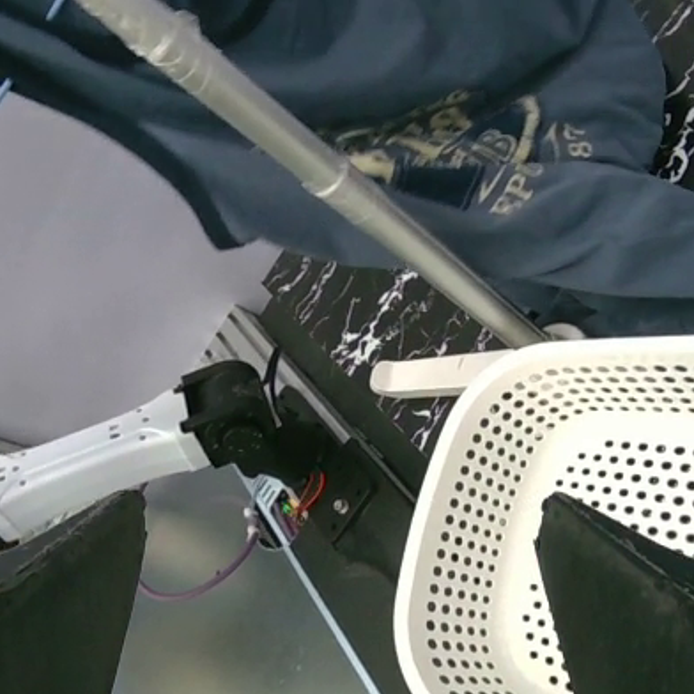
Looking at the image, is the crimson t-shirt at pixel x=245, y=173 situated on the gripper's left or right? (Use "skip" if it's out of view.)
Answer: skip
